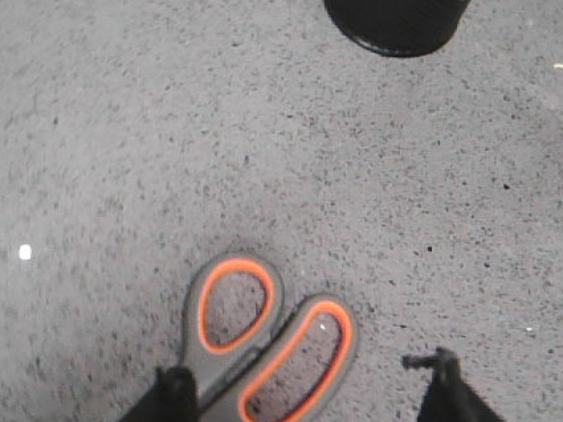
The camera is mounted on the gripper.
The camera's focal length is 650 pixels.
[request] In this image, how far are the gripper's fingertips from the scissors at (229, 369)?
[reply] 16.2 cm
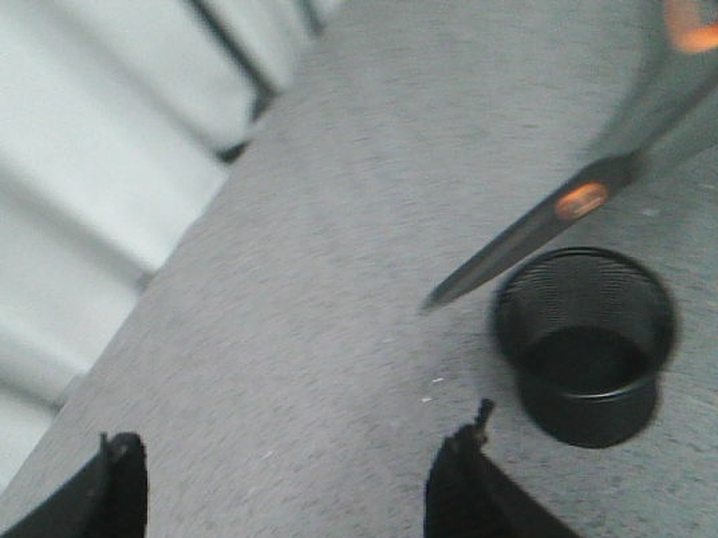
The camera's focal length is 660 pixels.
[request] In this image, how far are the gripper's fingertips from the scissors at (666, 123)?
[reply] 17.0 cm
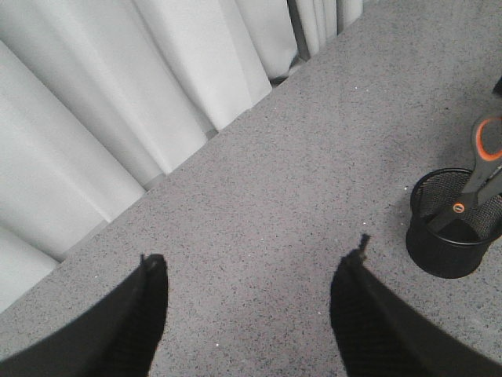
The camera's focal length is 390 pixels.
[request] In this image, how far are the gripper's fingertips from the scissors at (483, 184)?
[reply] 35.4 cm
